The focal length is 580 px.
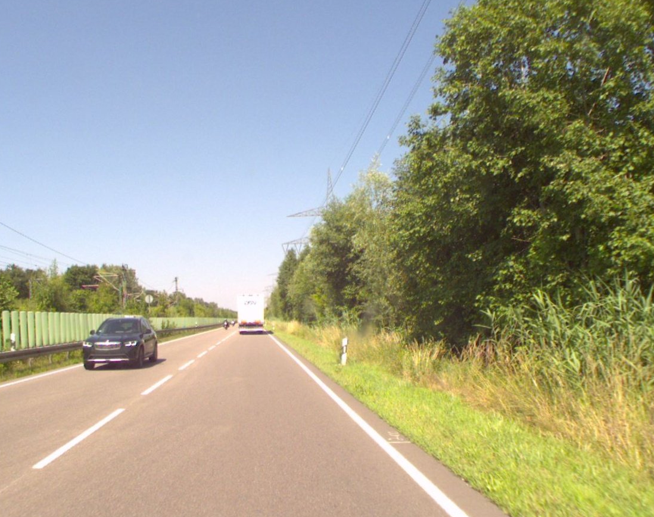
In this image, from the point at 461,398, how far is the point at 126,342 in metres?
11.6

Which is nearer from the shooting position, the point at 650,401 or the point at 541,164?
the point at 650,401

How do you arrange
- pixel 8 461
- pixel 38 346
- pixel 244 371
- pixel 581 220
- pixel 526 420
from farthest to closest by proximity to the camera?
pixel 38 346
pixel 244 371
pixel 581 220
pixel 526 420
pixel 8 461

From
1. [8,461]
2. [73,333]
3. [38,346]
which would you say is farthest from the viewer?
[73,333]

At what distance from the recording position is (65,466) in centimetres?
560

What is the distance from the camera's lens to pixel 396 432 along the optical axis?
24.7ft

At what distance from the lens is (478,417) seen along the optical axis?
797cm

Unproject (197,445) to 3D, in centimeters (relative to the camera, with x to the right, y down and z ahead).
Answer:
(-159, 223, 665)

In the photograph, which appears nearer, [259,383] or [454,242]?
[259,383]

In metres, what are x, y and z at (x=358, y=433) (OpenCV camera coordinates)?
(0.38, 2.31, 7.60)

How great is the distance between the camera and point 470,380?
36.0 feet

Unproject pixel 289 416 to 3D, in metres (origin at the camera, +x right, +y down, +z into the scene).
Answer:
(-0.62, 2.44, 8.79)

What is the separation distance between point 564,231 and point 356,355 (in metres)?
8.99

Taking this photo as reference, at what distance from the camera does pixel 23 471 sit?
17.6ft

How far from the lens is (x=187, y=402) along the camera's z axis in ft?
33.6

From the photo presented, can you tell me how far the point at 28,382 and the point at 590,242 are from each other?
44.9 ft

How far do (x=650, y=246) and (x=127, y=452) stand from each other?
7.76 m

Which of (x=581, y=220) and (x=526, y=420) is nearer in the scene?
(x=526, y=420)

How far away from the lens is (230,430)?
7641mm

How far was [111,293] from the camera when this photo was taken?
40.2m

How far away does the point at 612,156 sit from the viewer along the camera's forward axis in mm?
12462

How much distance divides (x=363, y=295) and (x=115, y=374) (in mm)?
18960

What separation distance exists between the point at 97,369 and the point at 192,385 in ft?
20.6
